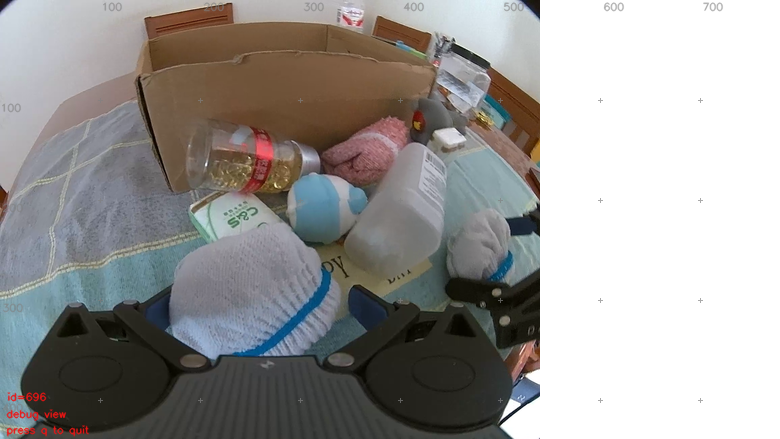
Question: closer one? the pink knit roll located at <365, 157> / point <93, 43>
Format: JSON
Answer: {"answer": "pink knit roll located at <365, 157>"}

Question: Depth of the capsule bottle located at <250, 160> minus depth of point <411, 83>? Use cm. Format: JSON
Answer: {"answer_cm": -4.0}

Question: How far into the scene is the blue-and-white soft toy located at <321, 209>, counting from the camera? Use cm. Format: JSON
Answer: {"answer_cm": 14.3}

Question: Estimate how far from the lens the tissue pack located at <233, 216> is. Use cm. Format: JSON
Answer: {"answer_cm": 16.2}

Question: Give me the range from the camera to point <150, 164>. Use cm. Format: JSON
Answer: {"answer_cm": 22.1}

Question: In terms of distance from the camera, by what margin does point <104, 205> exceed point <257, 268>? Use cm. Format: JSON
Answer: {"answer_cm": 8.3}

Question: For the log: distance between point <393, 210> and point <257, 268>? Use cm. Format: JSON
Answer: {"answer_cm": 7.5}

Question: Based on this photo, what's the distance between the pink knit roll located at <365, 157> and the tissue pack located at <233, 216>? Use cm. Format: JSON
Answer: {"answer_cm": 10.0}

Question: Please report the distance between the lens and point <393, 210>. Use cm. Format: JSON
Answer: {"answer_cm": 11.8}

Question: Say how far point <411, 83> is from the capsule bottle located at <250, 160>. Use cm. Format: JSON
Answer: {"answer_cm": 18.6}

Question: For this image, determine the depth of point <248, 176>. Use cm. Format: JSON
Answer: {"answer_cm": 15.1}

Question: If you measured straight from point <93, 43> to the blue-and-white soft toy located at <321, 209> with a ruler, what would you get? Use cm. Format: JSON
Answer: {"answer_cm": 116.3}

